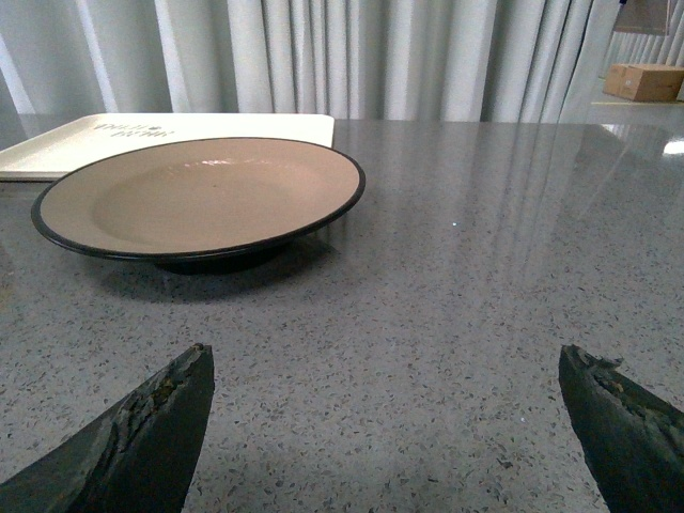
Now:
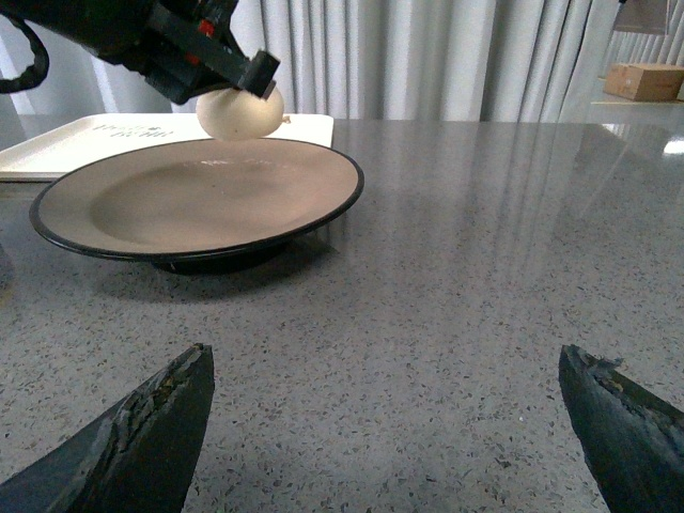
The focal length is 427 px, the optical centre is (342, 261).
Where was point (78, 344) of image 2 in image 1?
[80, 344]
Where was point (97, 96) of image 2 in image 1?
[98, 96]
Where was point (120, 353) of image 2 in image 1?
[121, 353]
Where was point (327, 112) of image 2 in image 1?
[328, 112]
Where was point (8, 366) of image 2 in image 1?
[9, 366]
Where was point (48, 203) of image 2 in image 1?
[49, 203]
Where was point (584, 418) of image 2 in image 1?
on the gripper
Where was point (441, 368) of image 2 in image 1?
[443, 368]
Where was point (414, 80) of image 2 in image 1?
[414, 81]
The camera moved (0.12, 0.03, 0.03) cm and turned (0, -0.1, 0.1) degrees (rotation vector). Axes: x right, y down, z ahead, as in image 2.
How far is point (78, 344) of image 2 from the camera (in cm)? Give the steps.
In image 1: (80, 344)
Lens distortion: small
Corrected for the turn = (80, 344) rotated by (0, 0.1, -0.1) degrees = (81, 344)
Shift in x = 81 - 78 = 3 px, too small to triangulate
Depth by eye ≈ 22.8 cm
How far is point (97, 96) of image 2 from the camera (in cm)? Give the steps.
In image 1: (98, 96)
Lens distortion: small
Corrected for the turn = (98, 96) rotated by (0, 0.1, -0.1) degrees = (99, 97)
Shift in x = 99 - 97 = 2 px, too small to triangulate
Depth by eye ≈ 74.5 cm
